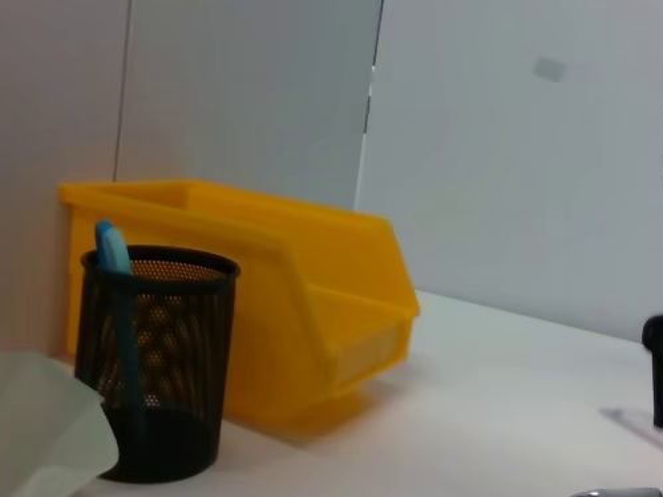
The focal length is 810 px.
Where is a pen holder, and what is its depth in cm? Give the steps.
Position in the image: (157, 380)
Endpoints: (135, 482), (163, 246)
Span in pixels = √((163 − 135)² + (482 − 246)²) = 238 px
Physical span ≈ 13.0 cm
Depth = focal length × physical span ÷ span in pixels = 810 × 13.0 ÷ 238 = 44.2 cm
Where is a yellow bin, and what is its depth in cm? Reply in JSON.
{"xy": [304, 300], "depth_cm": 46.5}
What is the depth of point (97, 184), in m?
0.57
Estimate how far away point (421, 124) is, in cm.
92.5
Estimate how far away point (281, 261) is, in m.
0.47
